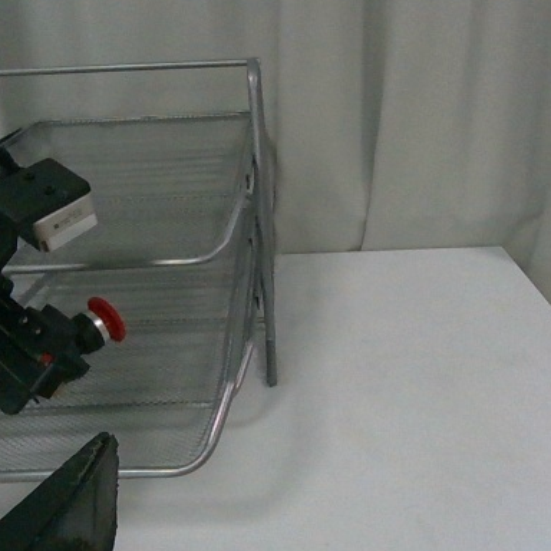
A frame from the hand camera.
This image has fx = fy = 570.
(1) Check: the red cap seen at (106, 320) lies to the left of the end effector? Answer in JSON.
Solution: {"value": true}
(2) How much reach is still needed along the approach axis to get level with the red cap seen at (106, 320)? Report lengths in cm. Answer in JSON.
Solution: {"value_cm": 24.2}
